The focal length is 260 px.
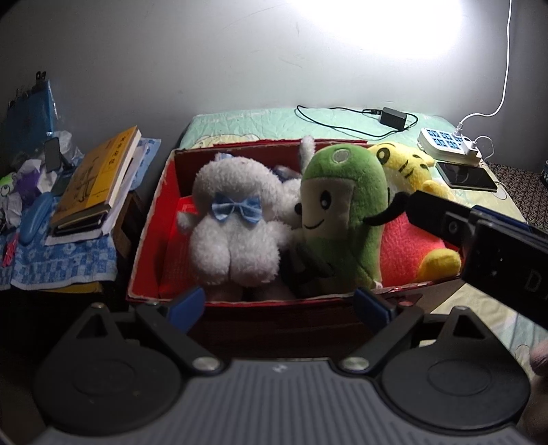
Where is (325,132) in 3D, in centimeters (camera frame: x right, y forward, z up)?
(9.6, 53.9, 21.1)

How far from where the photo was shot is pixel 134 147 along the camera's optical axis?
0.48m

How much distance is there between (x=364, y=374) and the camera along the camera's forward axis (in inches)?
2.20

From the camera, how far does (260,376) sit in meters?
0.06

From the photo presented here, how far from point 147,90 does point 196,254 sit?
1.918ft

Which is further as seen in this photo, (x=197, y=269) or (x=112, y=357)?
(x=197, y=269)

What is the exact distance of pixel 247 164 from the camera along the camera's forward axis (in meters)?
0.20

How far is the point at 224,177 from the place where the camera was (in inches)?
7.64

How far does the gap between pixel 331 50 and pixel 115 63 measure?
1.774 ft

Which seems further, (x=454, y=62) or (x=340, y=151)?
(x=454, y=62)

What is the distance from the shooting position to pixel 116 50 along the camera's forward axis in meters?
0.41

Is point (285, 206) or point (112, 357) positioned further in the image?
point (285, 206)

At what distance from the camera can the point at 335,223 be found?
0.18 meters

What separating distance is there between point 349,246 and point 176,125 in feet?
2.05

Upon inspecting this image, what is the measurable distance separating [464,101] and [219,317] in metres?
0.89

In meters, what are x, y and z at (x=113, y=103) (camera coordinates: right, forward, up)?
(-0.457, 0.520, 0.335)

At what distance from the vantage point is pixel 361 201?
0.17 meters
